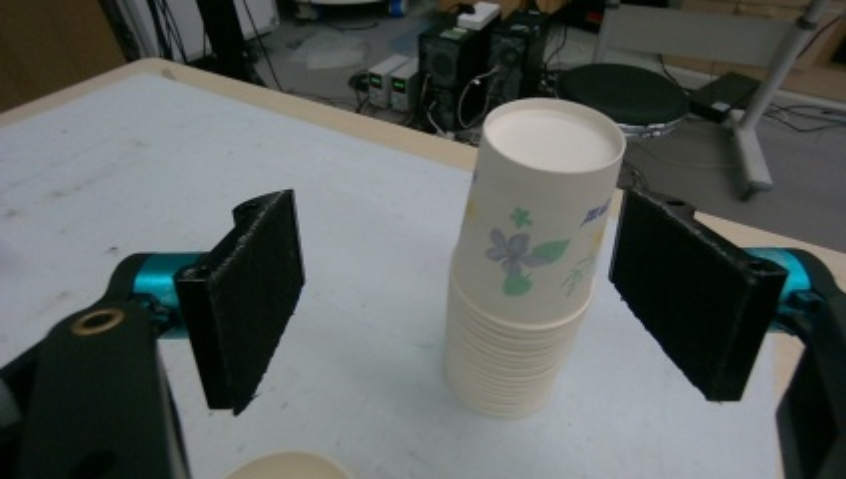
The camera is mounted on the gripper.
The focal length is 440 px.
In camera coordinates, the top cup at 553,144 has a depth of 0.16 m.
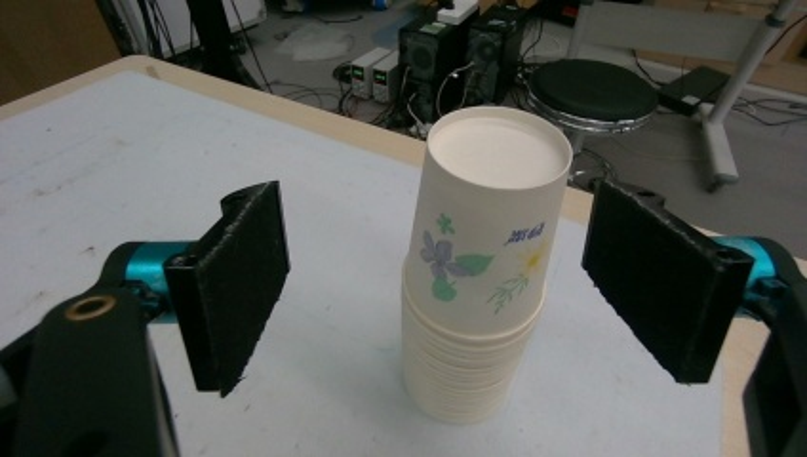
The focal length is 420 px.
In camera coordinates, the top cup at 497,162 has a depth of 0.15 m.
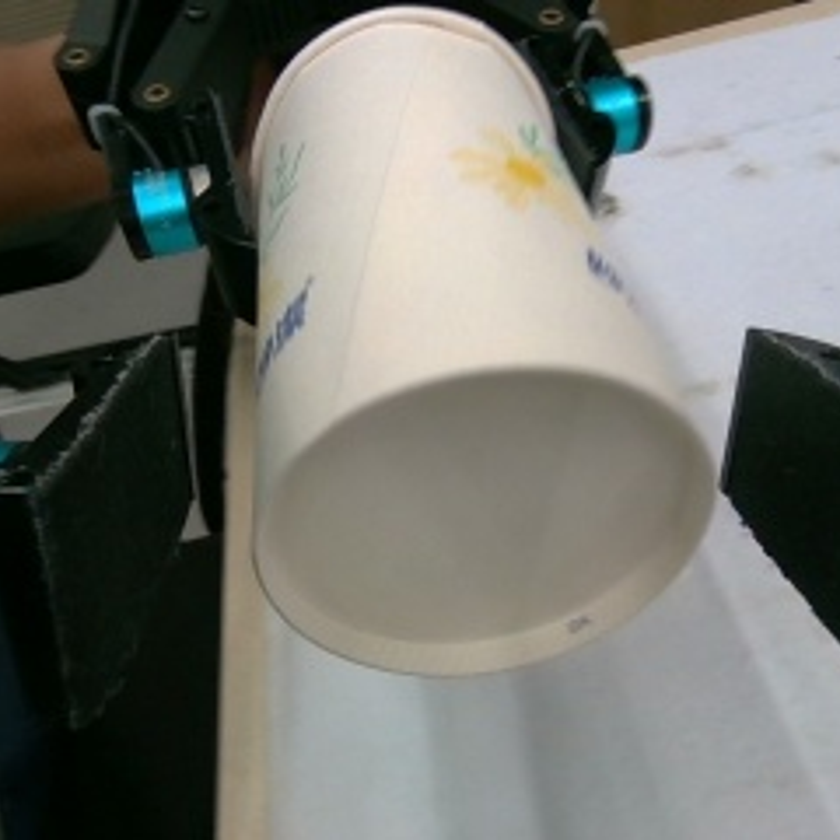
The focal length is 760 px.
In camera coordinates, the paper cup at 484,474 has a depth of 0.08 m.
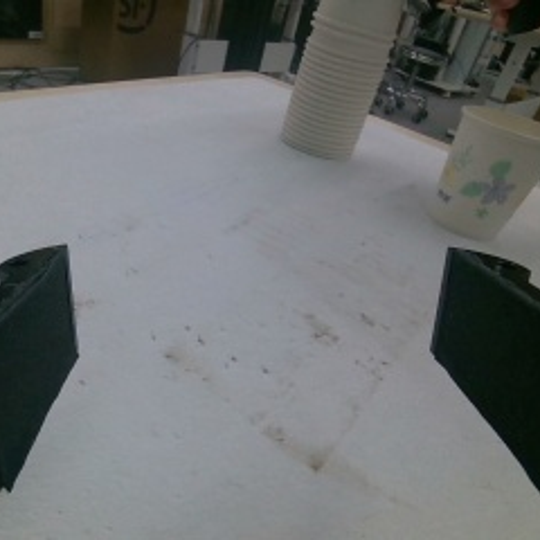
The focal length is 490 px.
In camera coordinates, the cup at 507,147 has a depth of 0.32 m.
